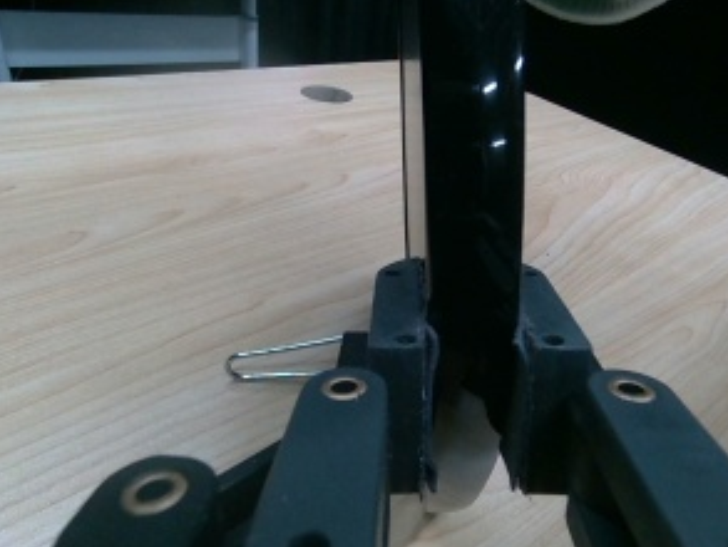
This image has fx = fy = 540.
Prompt: hey which is further back, the spot at pixel (x=354, y=90) or the paper clip at (x=279, y=356)
Response: the spot at pixel (x=354, y=90)

Prompt: Which is the more faraway one, the spot at pixel (x=458, y=354) or the spot at pixel (x=187, y=125)?
Response: the spot at pixel (x=187, y=125)

Prompt: Find out if the spot at pixel (x=398, y=177) is farther than 20 centimeters from the camera
(Y/N)
Response: Y

Prompt: How much deeper does the spot at pixel (x=378, y=113) sit in the image than the spot at pixel (x=45, y=152) (cm)?
Response: 14.7 centimeters

Prompt: Tell me the distance from the camera to the spot at pixel (x=562, y=324). I need it in cm.
Response: 8.3 centimeters

Prompt: If you stretched a string from the paper clip at (x=279, y=356) straight to the spot at pixel (x=354, y=90), how long would it be (cm)?
Response: 38.1 centimeters

